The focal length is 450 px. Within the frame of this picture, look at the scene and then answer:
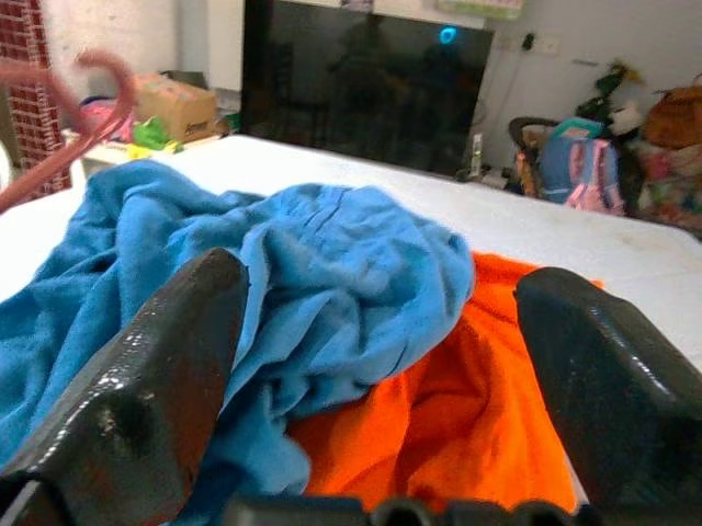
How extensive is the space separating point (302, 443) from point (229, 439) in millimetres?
31

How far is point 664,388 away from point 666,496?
1.4 cm

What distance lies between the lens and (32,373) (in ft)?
0.488

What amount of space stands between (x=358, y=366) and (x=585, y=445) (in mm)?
84

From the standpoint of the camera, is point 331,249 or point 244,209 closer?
point 331,249

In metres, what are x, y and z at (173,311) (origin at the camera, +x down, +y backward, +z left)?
(0.008, -0.071, 0.028)

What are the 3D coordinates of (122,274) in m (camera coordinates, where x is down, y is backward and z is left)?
(0.006, -0.158, 0.081)

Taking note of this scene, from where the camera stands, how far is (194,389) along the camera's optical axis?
7.2 cm

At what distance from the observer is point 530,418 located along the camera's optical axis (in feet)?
0.626

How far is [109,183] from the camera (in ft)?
0.707

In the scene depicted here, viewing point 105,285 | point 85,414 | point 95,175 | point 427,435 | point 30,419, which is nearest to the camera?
point 85,414

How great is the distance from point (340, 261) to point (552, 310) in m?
0.100

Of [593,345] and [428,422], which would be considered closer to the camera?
[593,345]

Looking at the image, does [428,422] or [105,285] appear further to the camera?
[428,422]

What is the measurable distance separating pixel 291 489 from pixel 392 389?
50 mm

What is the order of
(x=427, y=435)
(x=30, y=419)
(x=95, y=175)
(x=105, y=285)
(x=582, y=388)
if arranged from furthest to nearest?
(x=95, y=175) > (x=427, y=435) > (x=105, y=285) > (x=30, y=419) > (x=582, y=388)

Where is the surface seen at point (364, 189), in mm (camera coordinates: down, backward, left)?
(-42, -265, -9)

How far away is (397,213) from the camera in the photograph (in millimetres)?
237

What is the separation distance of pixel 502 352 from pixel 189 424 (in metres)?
0.171

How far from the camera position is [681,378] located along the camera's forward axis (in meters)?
0.063

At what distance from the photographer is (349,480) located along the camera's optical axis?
0.152m

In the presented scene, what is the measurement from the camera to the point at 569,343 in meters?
0.081

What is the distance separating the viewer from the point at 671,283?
481 millimetres
